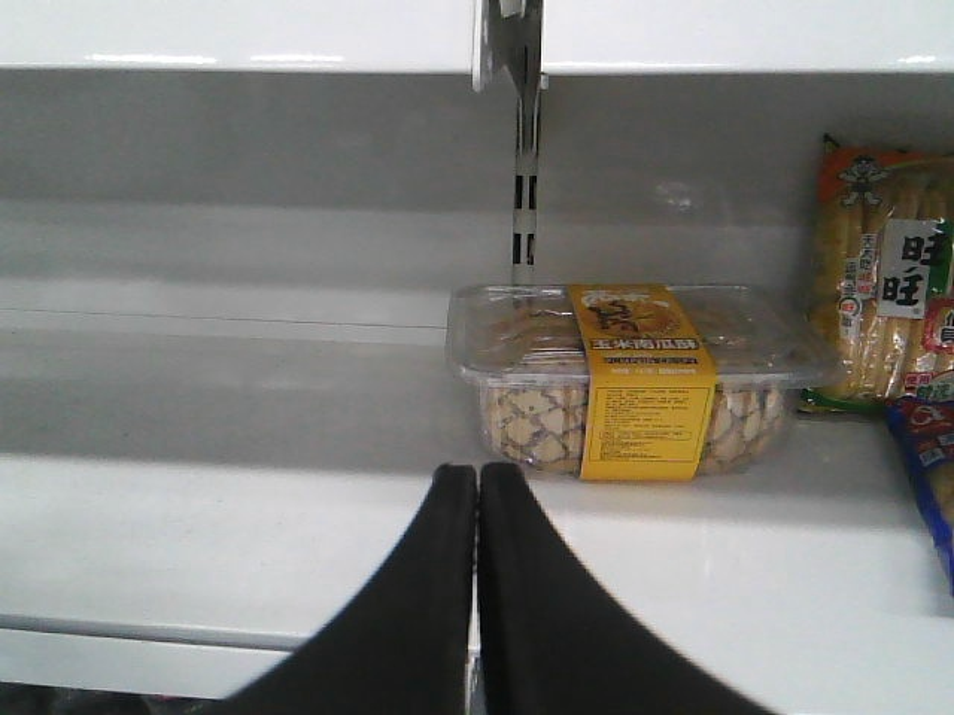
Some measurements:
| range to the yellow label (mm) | 427 |
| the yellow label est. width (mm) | 72 |
